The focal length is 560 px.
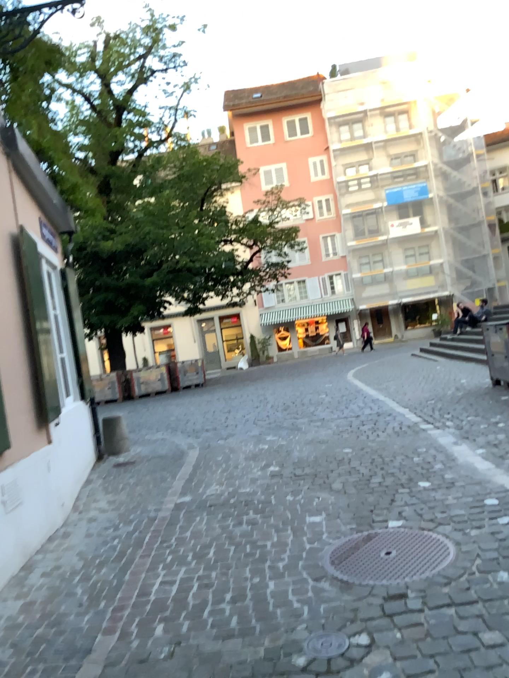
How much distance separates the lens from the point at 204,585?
9.82 ft

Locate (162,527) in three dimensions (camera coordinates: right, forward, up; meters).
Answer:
(-0.65, 3.98, -1.38)

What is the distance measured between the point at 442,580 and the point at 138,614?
4.91 ft

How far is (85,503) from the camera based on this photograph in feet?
15.4

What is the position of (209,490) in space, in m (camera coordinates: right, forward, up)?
(-0.36, 4.66, -1.31)

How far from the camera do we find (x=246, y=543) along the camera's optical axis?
346cm

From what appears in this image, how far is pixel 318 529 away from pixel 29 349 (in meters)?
2.50

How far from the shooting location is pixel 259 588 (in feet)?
9.41

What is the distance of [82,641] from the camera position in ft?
8.56

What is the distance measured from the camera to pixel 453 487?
397cm

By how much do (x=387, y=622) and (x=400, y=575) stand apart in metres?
0.43

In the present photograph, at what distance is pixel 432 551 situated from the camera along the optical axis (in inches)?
118

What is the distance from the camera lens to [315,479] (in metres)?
4.57

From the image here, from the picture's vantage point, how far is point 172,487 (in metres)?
4.89

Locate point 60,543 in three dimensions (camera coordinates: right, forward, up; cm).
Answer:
(-132, 386, -145)
